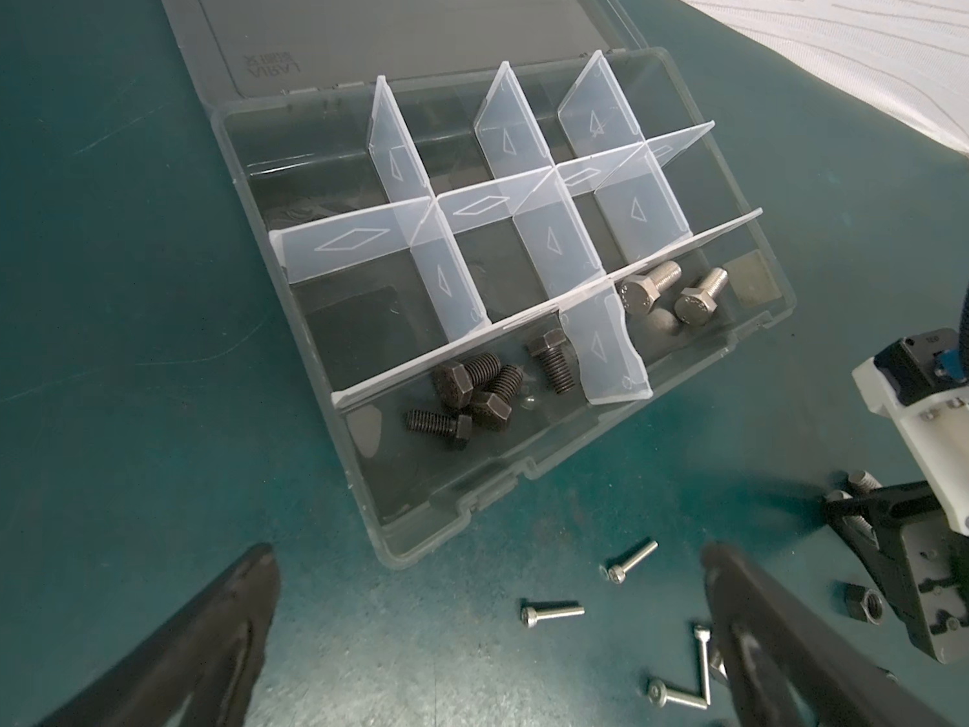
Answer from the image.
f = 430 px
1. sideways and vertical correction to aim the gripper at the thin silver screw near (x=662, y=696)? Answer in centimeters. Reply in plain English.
The move is 9.3 cm right and 17.9 cm down.
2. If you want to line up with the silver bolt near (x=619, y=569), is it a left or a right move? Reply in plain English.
The answer is right.
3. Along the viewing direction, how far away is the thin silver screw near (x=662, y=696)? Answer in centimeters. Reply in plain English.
About 23.0 cm.
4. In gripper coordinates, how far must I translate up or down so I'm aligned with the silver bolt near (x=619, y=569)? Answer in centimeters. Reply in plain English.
In the tool frame, the vertical correction needed to align with the silver bolt near (x=619, y=569) is 13.2 cm down.
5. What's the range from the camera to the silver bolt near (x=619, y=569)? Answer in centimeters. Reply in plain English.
About 24.1 cm.
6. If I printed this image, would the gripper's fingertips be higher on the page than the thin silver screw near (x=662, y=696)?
Yes.
